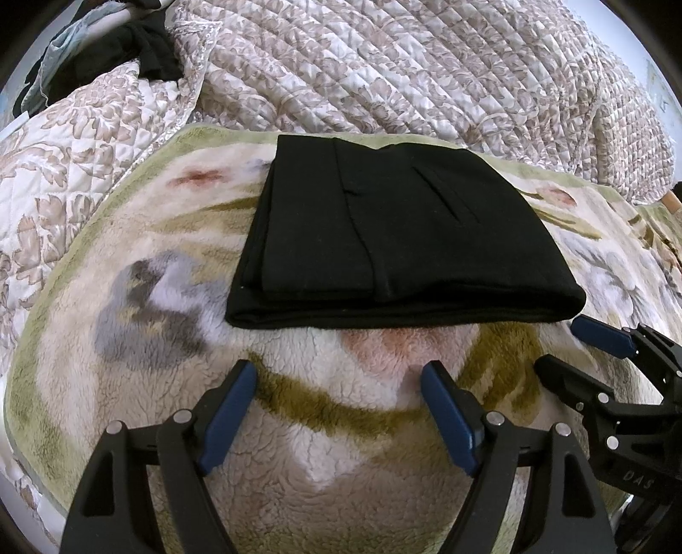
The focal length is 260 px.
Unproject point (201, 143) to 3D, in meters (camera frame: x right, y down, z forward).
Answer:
(-0.185, -0.204, 0.282)

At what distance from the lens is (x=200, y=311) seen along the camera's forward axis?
126 mm

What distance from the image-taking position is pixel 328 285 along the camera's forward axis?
11.3 cm

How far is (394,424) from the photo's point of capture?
0.321ft

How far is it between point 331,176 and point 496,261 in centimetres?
12.3

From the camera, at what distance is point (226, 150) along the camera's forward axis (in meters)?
0.27

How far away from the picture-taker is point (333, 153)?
19.3 cm

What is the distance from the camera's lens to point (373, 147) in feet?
0.98

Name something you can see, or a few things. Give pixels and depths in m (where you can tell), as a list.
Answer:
- quilted floral bedspread (426,73)
- fleecy floral blanket (128,307): 0.120 m
- black pants (397,230): 0.136 m

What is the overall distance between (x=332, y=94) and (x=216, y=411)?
42.5cm

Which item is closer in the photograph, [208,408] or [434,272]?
[208,408]

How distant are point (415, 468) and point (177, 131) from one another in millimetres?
450

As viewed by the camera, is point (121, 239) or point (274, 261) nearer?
point (274, 261)

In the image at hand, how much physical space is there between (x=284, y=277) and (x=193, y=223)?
11.6cm

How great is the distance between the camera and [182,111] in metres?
0.28

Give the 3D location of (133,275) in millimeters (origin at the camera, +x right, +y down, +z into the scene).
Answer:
(-135, -12, 137)

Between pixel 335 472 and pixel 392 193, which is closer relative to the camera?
pixel 335 472

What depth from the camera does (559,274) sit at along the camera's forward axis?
0.12 m
